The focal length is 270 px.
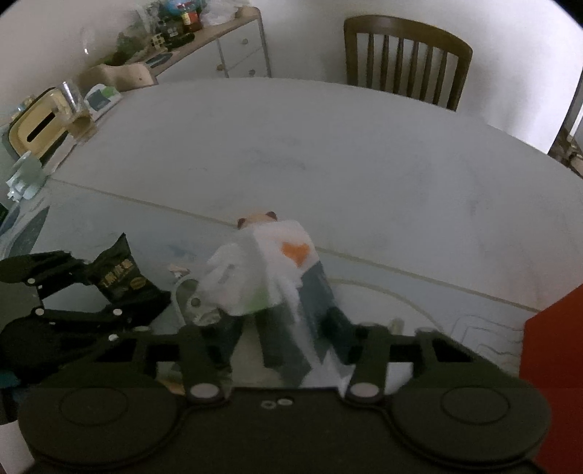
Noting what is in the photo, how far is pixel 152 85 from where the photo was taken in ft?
1.696

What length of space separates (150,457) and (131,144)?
466 mm

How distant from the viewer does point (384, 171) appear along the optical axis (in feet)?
0.894

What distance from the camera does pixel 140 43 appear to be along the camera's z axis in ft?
1.971

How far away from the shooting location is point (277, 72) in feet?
3.349

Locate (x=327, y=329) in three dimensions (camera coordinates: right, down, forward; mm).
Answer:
(20, 39, 127)

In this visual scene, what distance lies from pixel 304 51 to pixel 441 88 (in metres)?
0.559

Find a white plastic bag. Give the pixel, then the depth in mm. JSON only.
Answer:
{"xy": [262, 270], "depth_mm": 133}

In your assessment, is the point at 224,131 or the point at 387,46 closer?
the point at 224,131

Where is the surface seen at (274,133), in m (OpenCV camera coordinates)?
(-0.016, -0.148, 0.327)

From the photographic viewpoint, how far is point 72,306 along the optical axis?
23.2cm

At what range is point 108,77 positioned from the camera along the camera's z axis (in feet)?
1.677

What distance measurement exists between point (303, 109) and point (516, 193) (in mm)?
312

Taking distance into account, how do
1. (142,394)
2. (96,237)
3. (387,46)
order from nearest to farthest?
(142,394) → (96,237) → (387,46)

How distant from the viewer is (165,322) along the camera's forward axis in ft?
0.698

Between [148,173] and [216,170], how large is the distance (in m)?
0.106

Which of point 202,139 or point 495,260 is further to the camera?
point 202,139

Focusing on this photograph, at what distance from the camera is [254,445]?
0.040m
